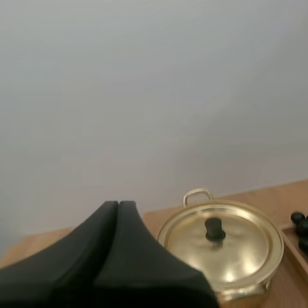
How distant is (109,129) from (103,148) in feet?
0.139

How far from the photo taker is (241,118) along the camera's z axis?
1.642 ft

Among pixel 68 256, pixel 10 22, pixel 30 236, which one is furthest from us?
pixel 30 236

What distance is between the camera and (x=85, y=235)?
0.271ft

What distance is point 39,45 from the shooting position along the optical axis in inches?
16.73

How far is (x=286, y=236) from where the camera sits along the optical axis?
1.283 feet

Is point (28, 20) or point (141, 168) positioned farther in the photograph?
point (141, 168)

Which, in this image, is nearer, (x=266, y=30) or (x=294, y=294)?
(x=294, y=294)

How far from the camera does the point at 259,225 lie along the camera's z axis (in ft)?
1.194

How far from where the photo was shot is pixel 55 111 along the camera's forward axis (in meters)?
0.474

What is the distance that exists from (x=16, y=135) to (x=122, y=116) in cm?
21.4

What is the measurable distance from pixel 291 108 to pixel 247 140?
0.102 m

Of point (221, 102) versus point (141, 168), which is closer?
point (221, 102)

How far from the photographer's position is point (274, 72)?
1.538ft

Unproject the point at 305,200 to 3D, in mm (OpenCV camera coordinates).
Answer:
(296, 92, 494)

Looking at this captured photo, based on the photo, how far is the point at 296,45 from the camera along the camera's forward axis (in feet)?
1.487

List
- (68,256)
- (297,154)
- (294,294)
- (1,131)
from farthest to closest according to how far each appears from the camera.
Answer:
(297,154) > (1,131) > (294,294) > (68,256)

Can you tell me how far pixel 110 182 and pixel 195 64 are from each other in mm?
294

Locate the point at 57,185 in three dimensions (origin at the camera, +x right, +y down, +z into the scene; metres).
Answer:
(-0.208, 0.068, 0.536)

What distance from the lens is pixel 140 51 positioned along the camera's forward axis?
1.446ft

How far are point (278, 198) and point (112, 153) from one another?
354 mm

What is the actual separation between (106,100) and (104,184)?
0.183 meters

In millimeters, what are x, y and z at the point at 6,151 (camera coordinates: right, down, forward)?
(-299, -5, 499)
